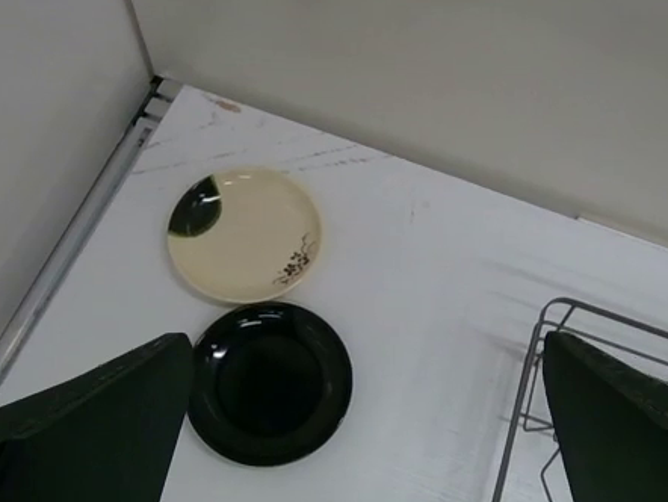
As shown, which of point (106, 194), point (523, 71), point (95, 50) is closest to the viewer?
point (523, 71)

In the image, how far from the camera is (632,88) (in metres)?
0.491

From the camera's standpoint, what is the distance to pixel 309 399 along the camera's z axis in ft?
1.751

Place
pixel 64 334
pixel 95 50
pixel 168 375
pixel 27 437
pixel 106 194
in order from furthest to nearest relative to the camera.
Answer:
1. pixel 106 194
2. pixel 95 50
3. pixel 64 334
4. pixel 168 375
5. pixel 27 437

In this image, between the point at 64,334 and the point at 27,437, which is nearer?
the point at 27,437

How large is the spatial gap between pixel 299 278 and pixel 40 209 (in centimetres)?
25.9

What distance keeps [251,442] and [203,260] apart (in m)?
0.185

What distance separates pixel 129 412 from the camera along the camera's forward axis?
118mm

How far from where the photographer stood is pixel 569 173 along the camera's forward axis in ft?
1.997

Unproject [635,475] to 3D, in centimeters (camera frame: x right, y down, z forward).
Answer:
(4.9, 3.6, 9.0)

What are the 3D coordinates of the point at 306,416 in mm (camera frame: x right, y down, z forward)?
(-25, 148, 527)

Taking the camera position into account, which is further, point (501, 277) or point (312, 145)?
point (312, 145)

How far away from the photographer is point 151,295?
580 millimetres

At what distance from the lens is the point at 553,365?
13.6cm

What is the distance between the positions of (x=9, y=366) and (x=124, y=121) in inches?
11.45

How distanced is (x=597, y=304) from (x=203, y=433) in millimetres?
414

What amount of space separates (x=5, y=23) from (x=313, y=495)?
44.9 centimetres

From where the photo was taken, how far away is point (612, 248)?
0.634 meters

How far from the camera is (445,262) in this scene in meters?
0.614

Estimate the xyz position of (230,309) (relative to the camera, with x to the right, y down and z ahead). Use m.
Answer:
(-0.098, 0.056, 0.576)

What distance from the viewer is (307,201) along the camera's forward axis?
624mm

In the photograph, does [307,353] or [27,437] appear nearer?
[27,437]

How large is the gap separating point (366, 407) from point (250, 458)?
0.371 feet
